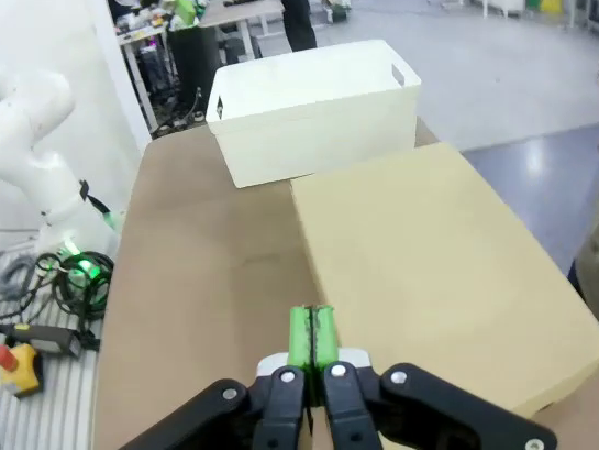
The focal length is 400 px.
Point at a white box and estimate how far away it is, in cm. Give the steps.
Location: (319, 109)
Opposite edges: (212, 131), (419, 89)
Span in pixels = √((419 - 212)² + (131 - 89)²) = 211 px
Real span ≈ 33.6 cm
Distance from the camera = focal length × real span / span in pixels = 400 × 33.6 / 211 = 63.7 cm
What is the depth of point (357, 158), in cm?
69.2
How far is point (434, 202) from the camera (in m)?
0.421
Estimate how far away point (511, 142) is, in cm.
236.0
